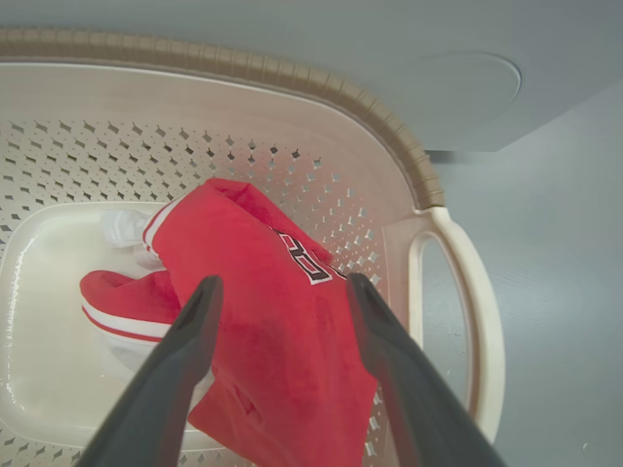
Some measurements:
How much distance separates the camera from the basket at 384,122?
12.9 centimeters

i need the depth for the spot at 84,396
17.7 centimeters

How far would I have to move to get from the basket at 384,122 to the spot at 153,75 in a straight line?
9.7 centimeters

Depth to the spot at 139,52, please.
11.8 centimeters

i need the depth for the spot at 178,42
11.9 centimeters

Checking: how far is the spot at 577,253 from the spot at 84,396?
45.5 centimeters

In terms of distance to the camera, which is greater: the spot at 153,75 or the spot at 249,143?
The spot at 249,143

